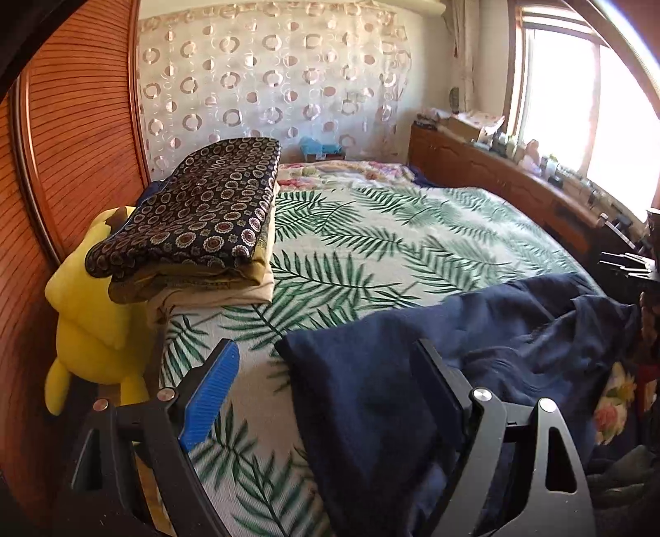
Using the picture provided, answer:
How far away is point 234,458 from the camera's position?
12.9 centimetres

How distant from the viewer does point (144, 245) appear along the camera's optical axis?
6.92 inches

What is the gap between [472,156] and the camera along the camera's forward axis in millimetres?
1390

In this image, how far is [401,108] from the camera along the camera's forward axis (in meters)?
1.763

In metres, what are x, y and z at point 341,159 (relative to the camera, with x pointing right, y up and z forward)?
(0.124, 0.883, 1.762)

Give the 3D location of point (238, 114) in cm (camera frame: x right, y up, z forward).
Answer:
(-64.1, 120.8, 153.5)

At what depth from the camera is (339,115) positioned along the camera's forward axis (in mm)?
1727

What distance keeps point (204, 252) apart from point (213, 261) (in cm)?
1.1

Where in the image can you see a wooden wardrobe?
(74, 124)

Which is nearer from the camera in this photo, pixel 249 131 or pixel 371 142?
pixel 249 131

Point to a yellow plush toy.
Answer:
(91, 314)

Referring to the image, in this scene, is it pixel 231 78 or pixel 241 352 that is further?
pixel 231 78

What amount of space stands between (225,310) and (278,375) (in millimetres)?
83

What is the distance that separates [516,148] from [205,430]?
204.8cm

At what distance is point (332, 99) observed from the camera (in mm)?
1630

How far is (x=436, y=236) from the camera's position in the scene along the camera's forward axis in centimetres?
33.7

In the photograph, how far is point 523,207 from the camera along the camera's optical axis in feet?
3.634

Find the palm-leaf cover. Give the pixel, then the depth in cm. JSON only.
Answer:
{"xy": [371, 256], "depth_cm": 29.7}

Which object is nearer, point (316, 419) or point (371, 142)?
point (316, 419)

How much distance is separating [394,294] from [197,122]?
6.488 feet

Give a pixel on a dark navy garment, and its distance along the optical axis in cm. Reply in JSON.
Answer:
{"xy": [377, 375], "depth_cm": 17.1}
